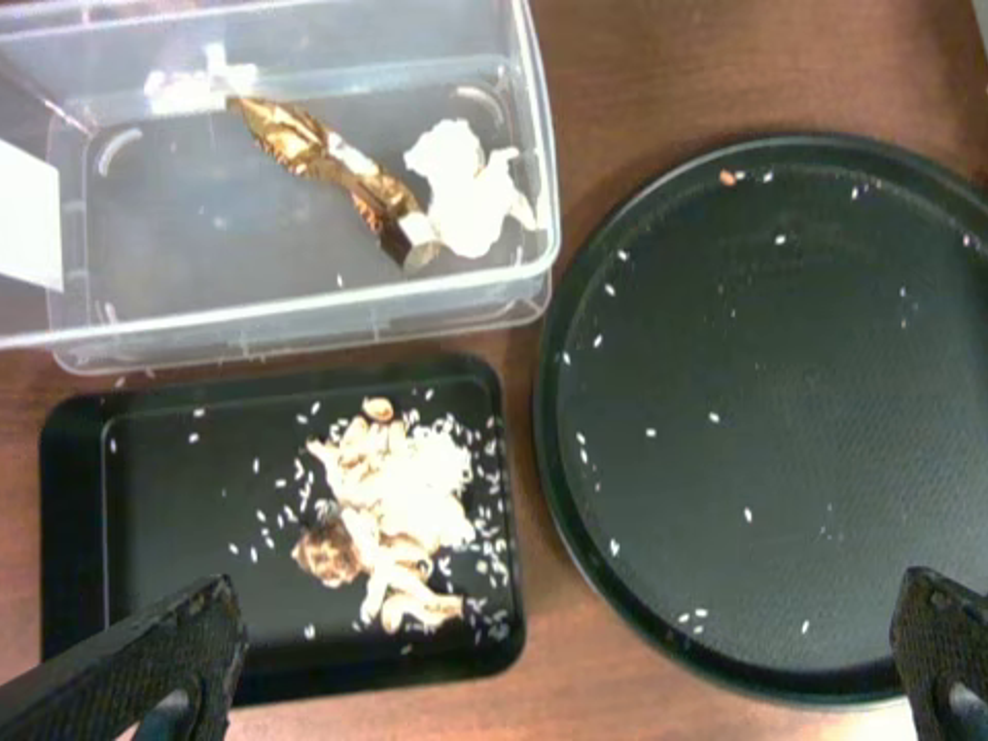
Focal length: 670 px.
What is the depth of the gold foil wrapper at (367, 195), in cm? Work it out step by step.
Physical span ≈ 15.2 cm
Endpoints: (250, 96), (437, 255)
Span in pixels = sqrt((437 - 250)^2 + (255 - 96)^2) = 245 px
Distance = focal length * physical span / span in pixels = 670 * 15.2 / 245 = 41.6 cm
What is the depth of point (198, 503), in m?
0.419
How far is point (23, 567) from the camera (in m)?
0.409
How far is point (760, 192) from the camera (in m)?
0.456
